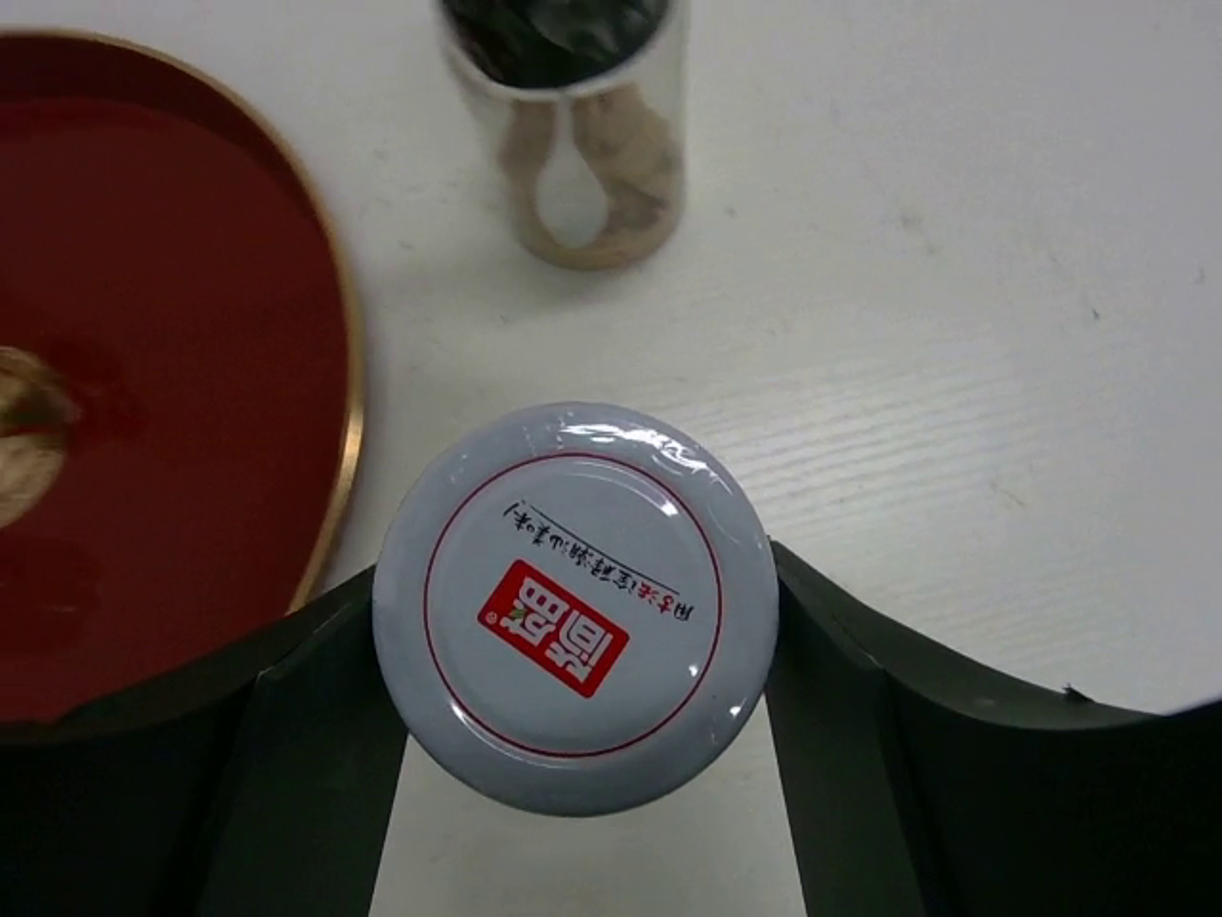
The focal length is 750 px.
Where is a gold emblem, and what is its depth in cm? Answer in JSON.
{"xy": [35, 409], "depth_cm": 26.1}
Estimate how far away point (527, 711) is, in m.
0.103
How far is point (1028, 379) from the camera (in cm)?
23.9
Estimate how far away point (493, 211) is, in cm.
26.8
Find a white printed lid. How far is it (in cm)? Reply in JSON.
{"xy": [575, 581], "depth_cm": 10.7}
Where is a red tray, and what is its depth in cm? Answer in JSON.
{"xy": [180, 329], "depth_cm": 26.3}
